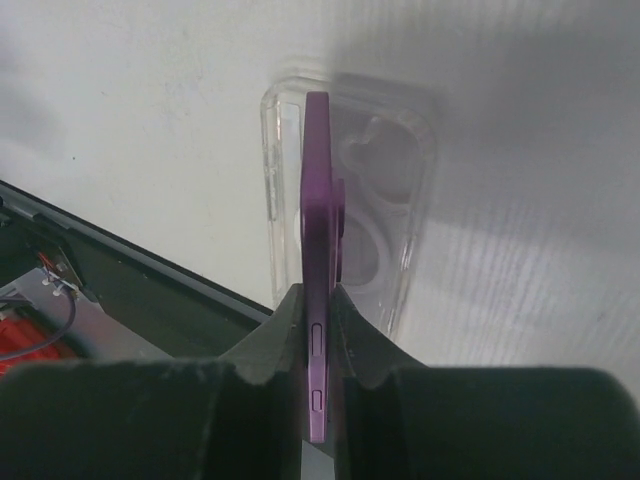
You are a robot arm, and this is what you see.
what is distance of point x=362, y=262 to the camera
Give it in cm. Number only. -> 19.6
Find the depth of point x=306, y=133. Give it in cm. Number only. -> 11.1
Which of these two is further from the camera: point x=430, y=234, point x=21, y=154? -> point x=21, y=154
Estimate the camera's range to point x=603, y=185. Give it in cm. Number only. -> 11.9
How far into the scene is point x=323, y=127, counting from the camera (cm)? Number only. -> 11.4
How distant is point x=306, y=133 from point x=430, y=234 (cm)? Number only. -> 7.7
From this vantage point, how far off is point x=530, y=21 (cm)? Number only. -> 10.6
